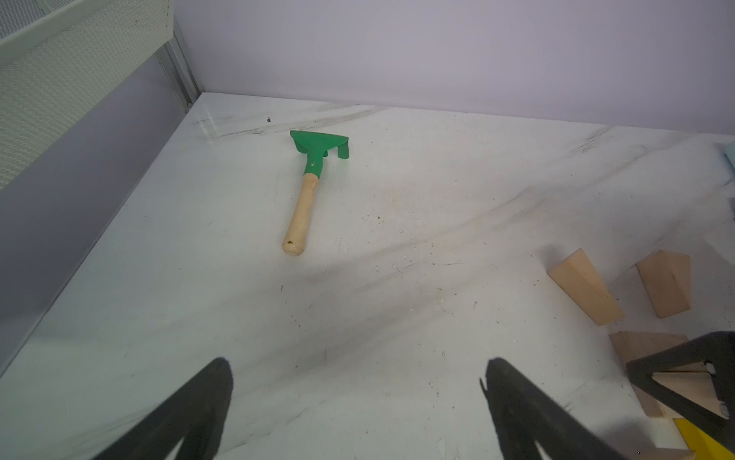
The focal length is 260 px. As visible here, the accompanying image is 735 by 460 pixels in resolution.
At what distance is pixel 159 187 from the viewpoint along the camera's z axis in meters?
0.312

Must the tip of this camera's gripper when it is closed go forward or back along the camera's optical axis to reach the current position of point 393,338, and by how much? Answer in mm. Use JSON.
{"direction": "forward", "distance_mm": 135}

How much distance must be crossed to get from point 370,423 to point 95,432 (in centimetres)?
19.9

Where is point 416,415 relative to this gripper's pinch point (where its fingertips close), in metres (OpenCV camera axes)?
(0.042, 0.087, 0.104)

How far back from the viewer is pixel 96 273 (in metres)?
0.251

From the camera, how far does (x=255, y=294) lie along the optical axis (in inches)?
9.71

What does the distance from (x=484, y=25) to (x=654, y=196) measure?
1.038 feet

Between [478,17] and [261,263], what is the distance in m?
0.421

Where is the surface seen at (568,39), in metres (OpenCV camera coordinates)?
(0.300, -0.254, 0.374)

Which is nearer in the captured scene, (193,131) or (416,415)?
(416,415)

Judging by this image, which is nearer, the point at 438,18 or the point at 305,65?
the point at 438,18

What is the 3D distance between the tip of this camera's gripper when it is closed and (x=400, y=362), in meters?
0.141

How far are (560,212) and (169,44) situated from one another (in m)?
0.588

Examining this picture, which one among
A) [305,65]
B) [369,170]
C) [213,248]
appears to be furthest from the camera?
[305,65]

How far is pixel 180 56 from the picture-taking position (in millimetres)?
405

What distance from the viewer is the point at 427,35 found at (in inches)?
15.06

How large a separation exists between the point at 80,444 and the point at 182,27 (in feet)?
1.590

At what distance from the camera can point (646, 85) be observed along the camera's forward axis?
16.15 inches

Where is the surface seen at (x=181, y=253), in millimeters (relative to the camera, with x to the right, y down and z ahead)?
(-186, 26, 266)

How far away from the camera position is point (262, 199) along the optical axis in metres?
0.309

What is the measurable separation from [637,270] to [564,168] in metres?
0.148

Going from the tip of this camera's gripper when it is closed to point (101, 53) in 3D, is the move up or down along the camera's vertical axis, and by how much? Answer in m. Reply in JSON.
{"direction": "up", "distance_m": 0.157}

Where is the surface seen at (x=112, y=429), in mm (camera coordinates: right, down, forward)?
(-181, 139, 187)

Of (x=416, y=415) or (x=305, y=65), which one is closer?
(x=416, y=415)

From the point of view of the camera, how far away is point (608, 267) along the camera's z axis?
11.09 inches

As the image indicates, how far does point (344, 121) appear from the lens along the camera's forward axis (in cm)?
40.1

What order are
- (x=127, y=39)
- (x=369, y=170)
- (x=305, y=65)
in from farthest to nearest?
1. (x=305, y=65)
2. (x=369, y=170)
3. (x=127, y=39)
